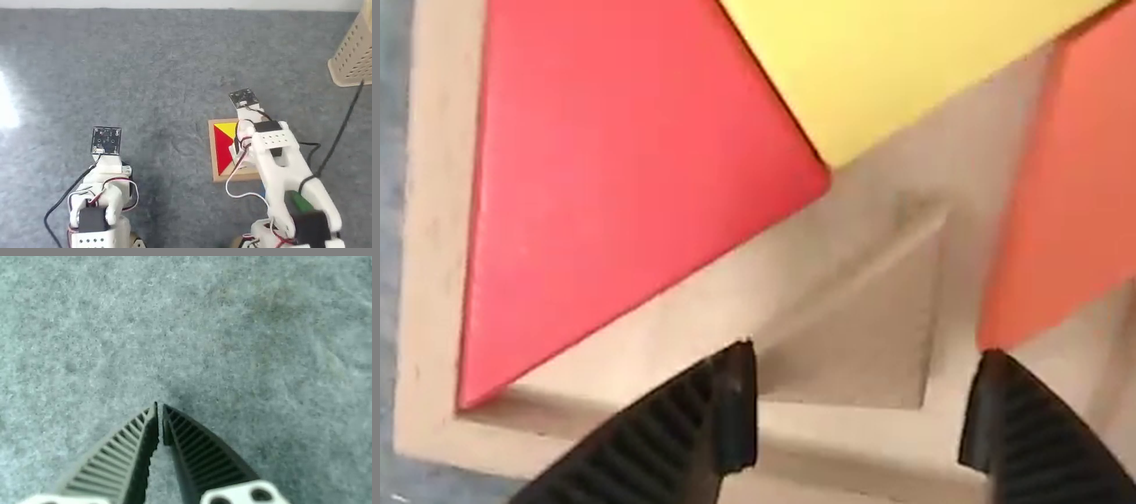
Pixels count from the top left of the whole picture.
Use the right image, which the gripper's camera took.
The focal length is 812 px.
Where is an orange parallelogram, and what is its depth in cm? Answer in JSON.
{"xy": [1128, 151], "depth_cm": 11.5}
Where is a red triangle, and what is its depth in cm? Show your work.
Location: (605, 116)
Endpoints: (480, 106), (797, 128)
Span in pixels = sqrt((797 - 480)^2 + (128 - 106)^2) = 318 px
Real span: about 4.4 cm
Depth = focal length * real span / span in pixels = 812 * 4.4 / 318 = 11.2 cm
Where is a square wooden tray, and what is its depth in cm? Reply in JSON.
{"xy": [440, 133], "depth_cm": 11.5}
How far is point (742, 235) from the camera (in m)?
0.118
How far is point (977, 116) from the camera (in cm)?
11.7
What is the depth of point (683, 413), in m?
0.107
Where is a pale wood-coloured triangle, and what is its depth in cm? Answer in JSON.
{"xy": [866, 332], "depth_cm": 12.5}
